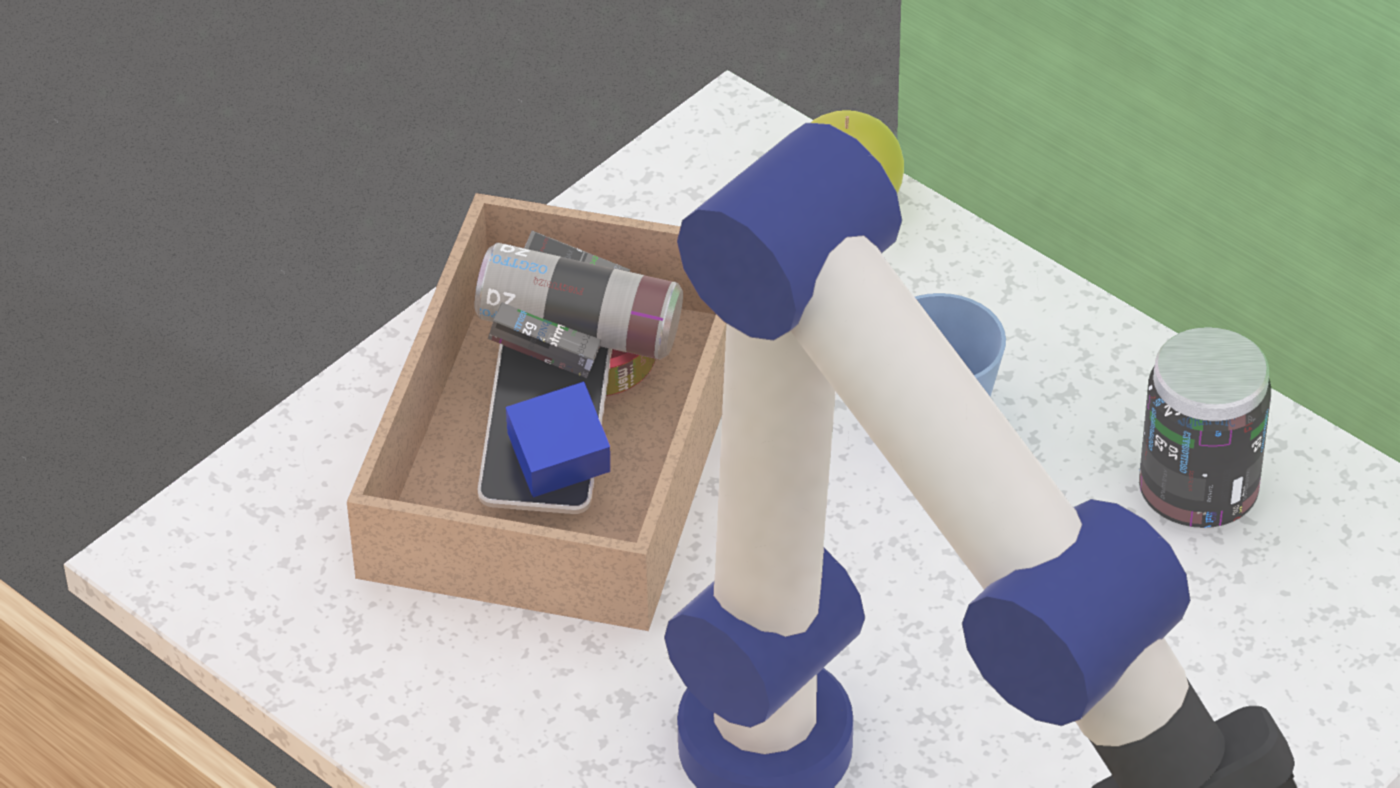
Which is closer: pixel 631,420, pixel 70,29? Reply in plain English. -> Checking pixel 631,420 against pixel 70,29, the one with less depth is pixel 631,420.
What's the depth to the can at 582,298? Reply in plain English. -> The can at 582,298 appears at a camera distance of 2.66 m.
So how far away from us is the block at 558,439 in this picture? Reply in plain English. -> The depth of the block at 558,439 is 2.61 m.
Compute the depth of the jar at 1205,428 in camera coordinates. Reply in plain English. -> The distance between the camera and the jar at 1205,428 comes out to 2.56 m.
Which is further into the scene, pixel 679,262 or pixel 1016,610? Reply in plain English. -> Comparing how far pixel 679,262 and pixel 1016,610 are from the camera, the farther is pixel 679,262.
